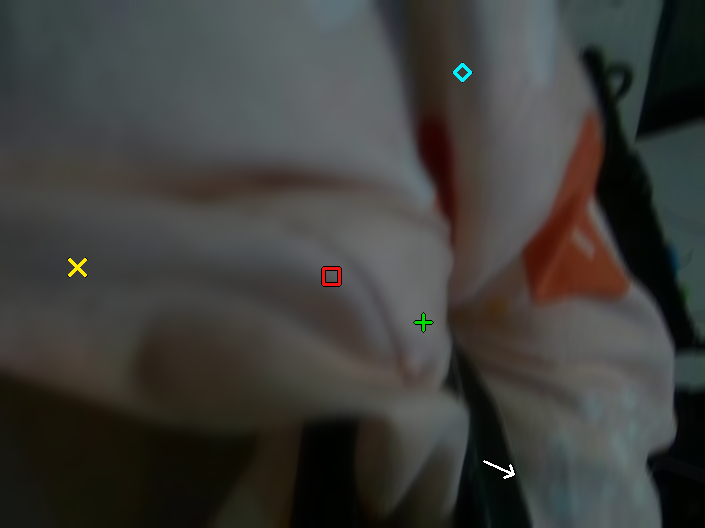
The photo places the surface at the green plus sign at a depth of 6.4 centimeters.
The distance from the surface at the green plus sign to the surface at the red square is 1.7 centimeters.
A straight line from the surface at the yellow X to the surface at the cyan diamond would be 6.1 centimeters long.
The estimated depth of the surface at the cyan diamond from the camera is 6.6 centimeters.
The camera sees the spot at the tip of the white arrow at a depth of 6.6 centimeters.
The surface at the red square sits 5.6 centimeters from the camera.
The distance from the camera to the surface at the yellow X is 6.1 centimeters.
